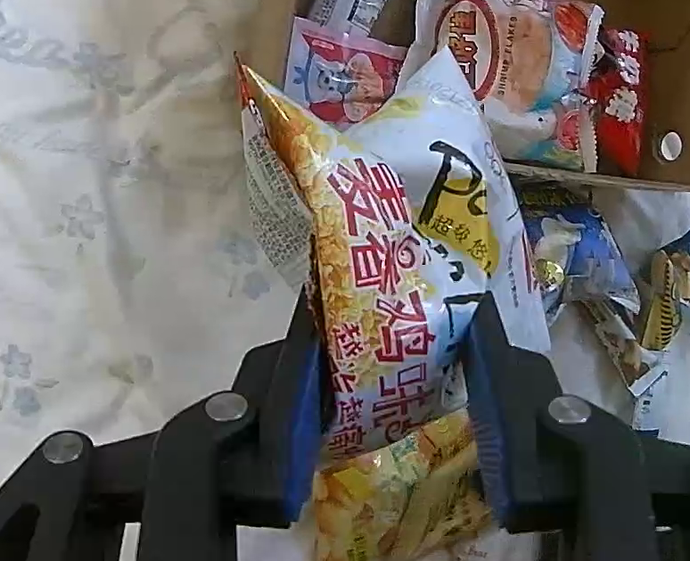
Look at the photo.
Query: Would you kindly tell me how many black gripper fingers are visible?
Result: There are two black gripper fingers.
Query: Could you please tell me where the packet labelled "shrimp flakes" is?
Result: In the cardboard box
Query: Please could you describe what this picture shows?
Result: A black gripper holds a snack bag with red Chinese lettering above a pale floral cloth, with more snack packets around it and in a cardboard box.
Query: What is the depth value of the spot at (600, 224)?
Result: Approx. 27.5 centimeters.
